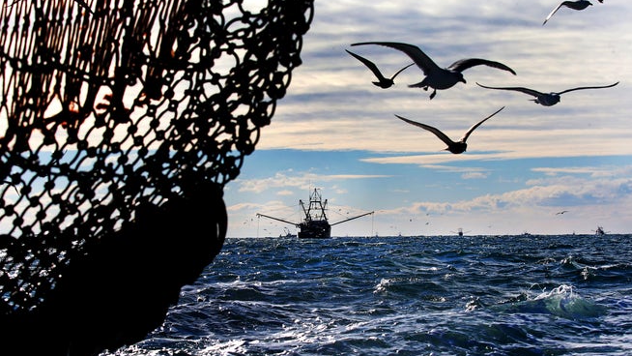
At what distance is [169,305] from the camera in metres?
5.41

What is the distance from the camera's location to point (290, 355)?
11.4 meters

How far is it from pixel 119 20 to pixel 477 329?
401 inches

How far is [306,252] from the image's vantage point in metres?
45.5

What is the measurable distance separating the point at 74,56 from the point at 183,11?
28.1 inches

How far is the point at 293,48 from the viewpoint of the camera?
200 inches

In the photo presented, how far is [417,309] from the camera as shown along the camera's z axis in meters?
16.0

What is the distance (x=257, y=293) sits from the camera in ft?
60.6

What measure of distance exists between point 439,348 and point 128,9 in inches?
343

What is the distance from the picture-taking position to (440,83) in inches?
371

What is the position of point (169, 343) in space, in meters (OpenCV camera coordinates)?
(-2.25, 2.55, 12.01)

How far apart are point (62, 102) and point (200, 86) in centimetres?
83

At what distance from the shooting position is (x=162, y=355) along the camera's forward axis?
36.8 ft

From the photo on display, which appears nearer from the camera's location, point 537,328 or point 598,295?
point 537,328

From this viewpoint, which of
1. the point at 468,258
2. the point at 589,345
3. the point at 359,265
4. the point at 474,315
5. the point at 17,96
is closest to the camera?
the point at 17,96

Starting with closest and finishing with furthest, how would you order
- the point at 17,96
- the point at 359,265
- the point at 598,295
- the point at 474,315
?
the point at 17,96
the point at 474,315
the point at 598,295
the point at 359,265

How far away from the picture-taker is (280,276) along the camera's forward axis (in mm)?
23870

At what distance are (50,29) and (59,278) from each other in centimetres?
157

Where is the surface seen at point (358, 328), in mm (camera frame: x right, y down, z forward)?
(727, 2598, 13490)

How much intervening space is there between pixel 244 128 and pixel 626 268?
24.3 metres

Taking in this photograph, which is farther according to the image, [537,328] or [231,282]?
[231,282]

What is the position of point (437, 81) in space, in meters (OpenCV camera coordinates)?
(1.47, -1.16, 9.44)

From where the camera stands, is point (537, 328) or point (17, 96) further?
point (537, 328)
